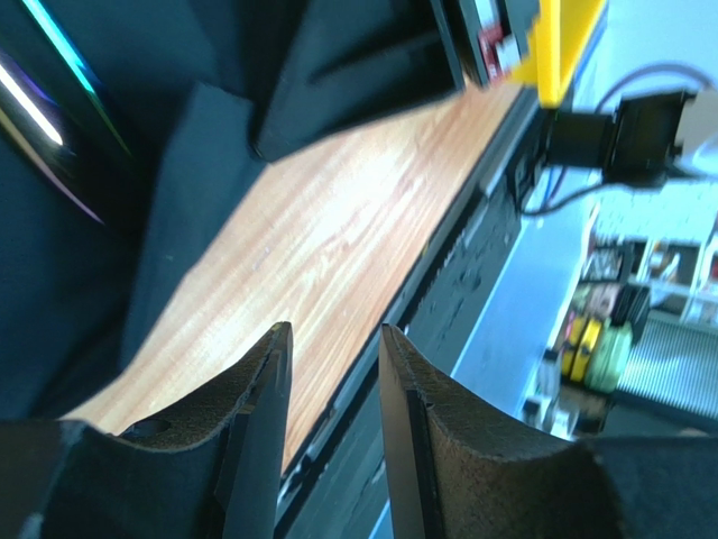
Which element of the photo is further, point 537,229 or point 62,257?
point 537,229

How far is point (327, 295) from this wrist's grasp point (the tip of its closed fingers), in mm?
120

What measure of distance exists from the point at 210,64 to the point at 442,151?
0.212m

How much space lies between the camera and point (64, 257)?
143 mm

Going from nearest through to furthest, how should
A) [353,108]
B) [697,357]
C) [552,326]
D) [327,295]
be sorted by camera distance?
[353,108] → [327,295] → [552,326] → [697,357]

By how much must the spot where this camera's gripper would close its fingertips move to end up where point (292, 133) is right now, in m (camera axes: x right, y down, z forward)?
(-0.018, -0.073, 0.038)

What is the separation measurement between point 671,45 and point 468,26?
2.389 ft

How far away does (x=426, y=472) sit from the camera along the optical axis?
7.1cm

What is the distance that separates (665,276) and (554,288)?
12.417ft

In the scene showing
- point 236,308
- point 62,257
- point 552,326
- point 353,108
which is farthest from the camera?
point 552,326

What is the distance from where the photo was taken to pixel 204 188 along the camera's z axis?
7.06 inches

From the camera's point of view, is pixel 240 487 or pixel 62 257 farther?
pixel 62 257

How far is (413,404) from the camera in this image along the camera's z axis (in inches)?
3.40

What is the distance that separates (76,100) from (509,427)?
5.58 inches

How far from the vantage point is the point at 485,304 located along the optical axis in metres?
0.503

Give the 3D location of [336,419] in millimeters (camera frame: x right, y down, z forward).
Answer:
(-15, 97, 313)

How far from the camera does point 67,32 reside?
0.428ft

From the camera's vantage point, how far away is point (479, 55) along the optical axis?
6.11 inches

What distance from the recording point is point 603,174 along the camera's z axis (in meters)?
0.486

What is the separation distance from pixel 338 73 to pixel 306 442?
20.9 cm

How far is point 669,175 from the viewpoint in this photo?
445 mm

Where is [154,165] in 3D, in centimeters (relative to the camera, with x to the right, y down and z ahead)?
(-7.0, -3.5, 16.2)

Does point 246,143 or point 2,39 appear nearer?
point 2,39

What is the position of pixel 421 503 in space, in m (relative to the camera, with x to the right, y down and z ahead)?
(0.010, 0.036, 0.074)

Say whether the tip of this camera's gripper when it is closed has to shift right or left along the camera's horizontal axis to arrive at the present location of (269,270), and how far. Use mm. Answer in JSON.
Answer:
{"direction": "left", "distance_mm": 34}

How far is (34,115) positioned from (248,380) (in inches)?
3.85

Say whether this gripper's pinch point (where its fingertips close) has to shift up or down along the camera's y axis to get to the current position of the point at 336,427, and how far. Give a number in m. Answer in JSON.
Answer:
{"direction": "down", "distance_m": 0.084}
